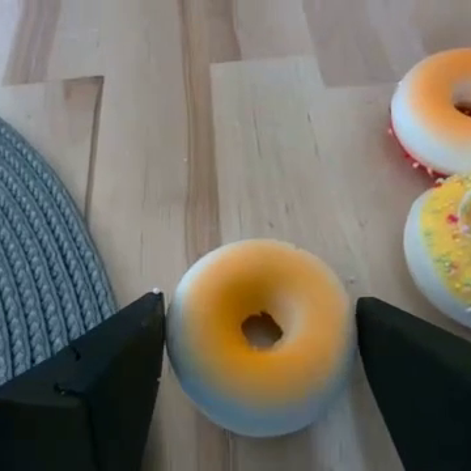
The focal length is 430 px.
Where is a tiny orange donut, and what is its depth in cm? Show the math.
Pixel: (263, 387)
Opposite edges: (261, 240), (261, 436)
Size in the image = 436 - 240 = 196 px
True size ≈ 4.7 cm
Depth = focal length × true size / size in the image = 430 × 4.7 / 196 = 10.3 cm
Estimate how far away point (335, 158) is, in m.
0.146
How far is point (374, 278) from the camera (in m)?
0.124
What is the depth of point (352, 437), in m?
0.104
